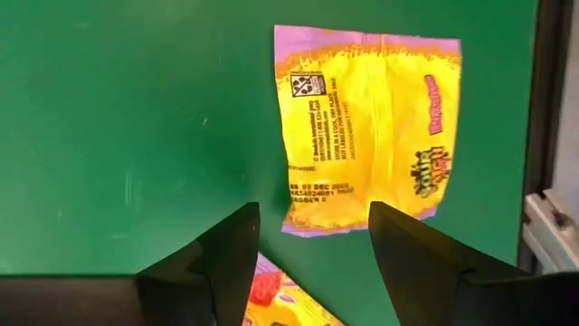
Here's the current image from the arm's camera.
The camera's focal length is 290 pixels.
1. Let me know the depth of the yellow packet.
roughly 116 millimetres
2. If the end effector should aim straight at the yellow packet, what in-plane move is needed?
right 20 millimetres and up 28 millimetres
